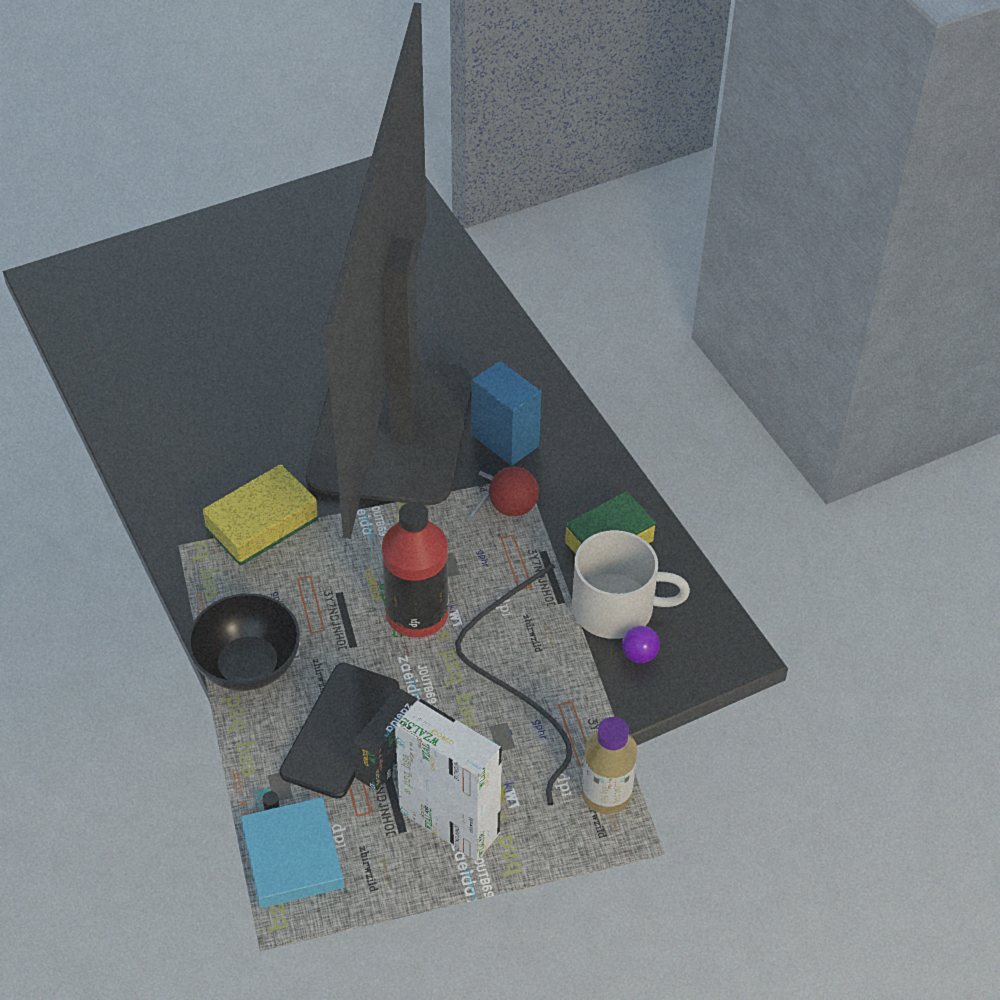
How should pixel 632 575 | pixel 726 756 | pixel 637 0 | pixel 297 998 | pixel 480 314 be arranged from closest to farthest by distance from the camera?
pixel 632 575
pixel 480 314
pixel 297 998
pixel 726 756
pixel 637 0

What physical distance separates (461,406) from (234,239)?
42.8cm

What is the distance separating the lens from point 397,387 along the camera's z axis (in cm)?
207.6

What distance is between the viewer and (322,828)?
1806 mm

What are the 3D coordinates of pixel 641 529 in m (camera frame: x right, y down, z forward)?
(0.157, 0.033, 2.041)

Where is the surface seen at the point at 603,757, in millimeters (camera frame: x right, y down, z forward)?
(100, 250, 1779)

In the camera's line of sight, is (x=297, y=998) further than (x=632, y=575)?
Yes

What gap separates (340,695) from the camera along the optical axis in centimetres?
192.2

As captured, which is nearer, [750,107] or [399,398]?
[399,398]

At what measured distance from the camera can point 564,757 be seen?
188.6cm

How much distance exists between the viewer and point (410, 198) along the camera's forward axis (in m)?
2.096

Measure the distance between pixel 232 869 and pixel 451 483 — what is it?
3.140 ft

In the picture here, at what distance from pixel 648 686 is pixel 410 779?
1.005 feet

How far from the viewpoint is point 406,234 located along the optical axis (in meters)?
2.095

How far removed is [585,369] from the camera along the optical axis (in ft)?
11.396

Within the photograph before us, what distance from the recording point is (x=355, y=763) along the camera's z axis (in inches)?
72.54

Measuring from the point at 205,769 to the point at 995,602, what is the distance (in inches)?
53.31
